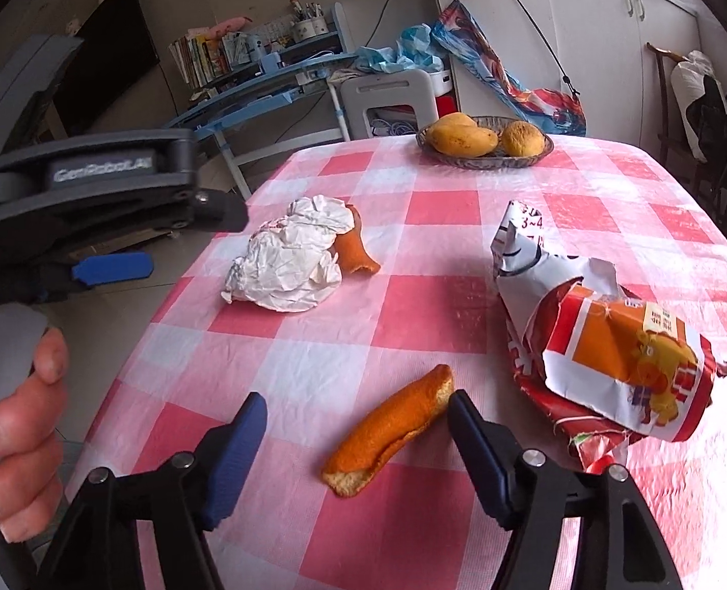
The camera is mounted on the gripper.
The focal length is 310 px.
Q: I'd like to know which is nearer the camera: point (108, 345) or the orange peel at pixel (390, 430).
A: the orange peel at pixel (390, 430)
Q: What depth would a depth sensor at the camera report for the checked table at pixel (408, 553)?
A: 80 millimetres
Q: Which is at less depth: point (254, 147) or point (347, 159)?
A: point (347, 159)
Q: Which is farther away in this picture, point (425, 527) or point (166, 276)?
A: point (166, 276)
